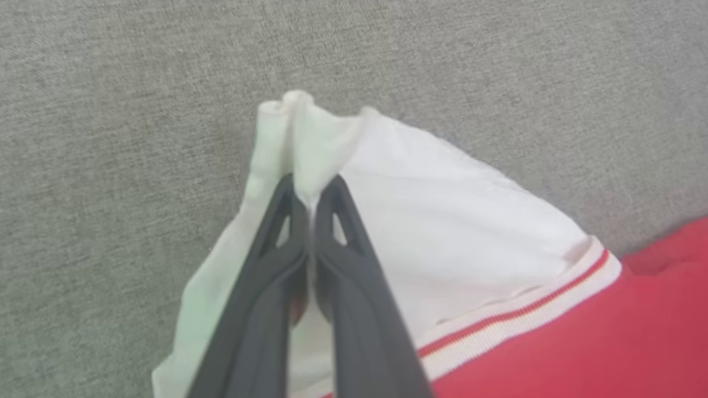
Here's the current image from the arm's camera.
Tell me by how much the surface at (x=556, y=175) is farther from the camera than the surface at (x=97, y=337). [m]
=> 0.068 m
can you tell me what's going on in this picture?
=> a dark two-fingered gripper is pinching a piece of white fabric that joins red fabric at a red-and-white striped band, all on a grey woven-looking surface.
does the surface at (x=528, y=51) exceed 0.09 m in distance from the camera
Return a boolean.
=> True
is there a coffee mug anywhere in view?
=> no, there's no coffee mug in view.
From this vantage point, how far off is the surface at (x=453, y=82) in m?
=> 0.192 m
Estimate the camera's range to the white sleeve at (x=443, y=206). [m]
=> 0.147 m
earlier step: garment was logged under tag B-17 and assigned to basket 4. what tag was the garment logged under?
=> tag B-17
